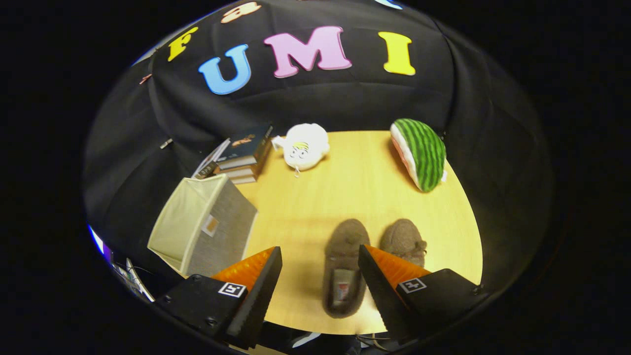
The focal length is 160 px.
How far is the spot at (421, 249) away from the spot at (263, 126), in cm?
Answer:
71.2 cm
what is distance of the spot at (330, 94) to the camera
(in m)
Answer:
0.644 m
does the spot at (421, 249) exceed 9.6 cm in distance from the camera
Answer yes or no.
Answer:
Yes
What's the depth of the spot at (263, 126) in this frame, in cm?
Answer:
62.5 cm
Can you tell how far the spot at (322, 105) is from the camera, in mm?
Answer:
694 mm
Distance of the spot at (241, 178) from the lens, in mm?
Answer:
524 mm
